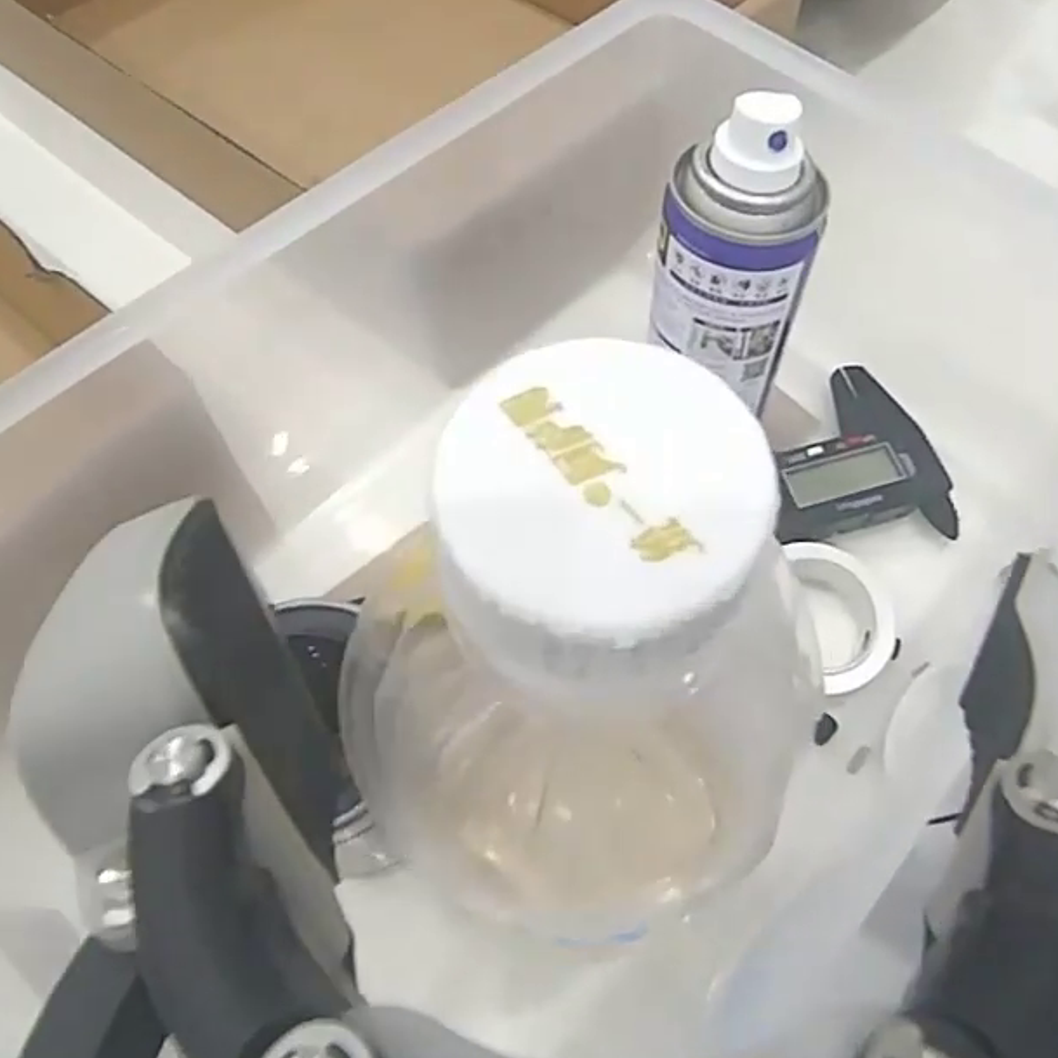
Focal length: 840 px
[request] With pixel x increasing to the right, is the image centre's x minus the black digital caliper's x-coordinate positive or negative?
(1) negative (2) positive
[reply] 1
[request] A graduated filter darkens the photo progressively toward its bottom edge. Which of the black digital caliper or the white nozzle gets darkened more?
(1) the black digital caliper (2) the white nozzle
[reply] 1
